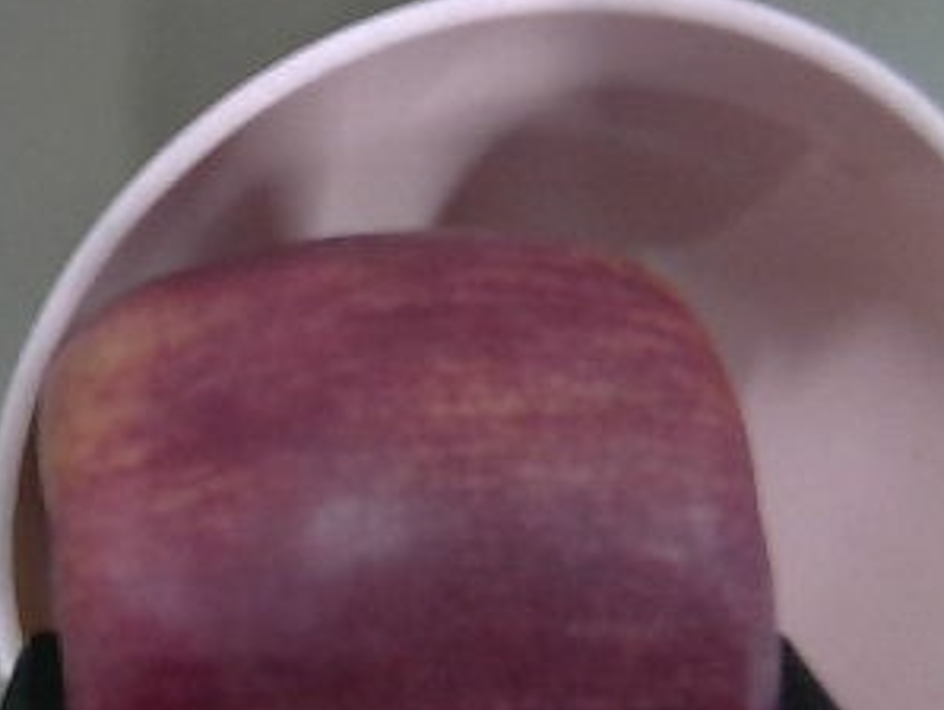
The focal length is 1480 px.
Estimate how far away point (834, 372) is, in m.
0.198
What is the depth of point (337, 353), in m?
0.128
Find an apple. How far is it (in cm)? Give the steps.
Position in the image: (410, 581)
Edge pixels: (64, 661), (768, 569)
Span in the image = sqrt((768 - 64)^2 + (661 - 569)^2) = 710 px
Real span ≈ 6.1 cm
Distance = focal length * real span / span in the image = 1480 * 6.1 / 710 = 12.7 cm
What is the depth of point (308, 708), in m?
0.121
